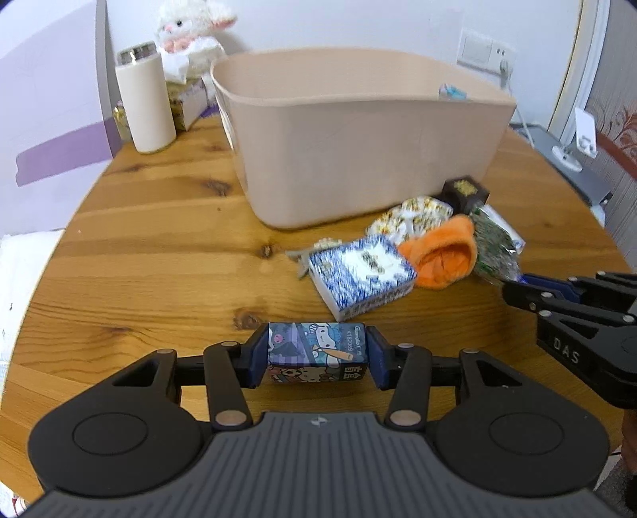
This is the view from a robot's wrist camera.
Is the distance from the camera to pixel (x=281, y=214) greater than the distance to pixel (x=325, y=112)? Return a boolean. true
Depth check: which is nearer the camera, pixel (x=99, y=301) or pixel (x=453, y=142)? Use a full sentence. Depth-wise, of pixel (x=99, y=301) and pixel (x=453, y=142), the nearer is pixel (x=99, y=301).
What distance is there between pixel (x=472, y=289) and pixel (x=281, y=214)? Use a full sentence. From pixel (x=472, y=289) to pixel (x=281, y=214) it is 6.6 inches.
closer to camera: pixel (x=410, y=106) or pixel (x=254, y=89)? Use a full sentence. For pixel (x=410, y=106) versus pixel (x=254, y=89), closer to the camera is pixel (x=410, y=106).
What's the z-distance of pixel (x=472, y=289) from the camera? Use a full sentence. The camera is separated from pixel (x=472, y=289) by 8.7 inches.
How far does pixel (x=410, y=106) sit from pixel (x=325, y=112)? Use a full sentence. The 3D distance between pixel (x=325, y=112) and pixel (x=410, y=106) comes to 2.5 inches.
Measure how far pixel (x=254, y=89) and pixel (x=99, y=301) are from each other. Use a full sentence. The actual distance between pixel (x=254, y=89) and pixel (x=99, y=301) is close to 11.2 inches.
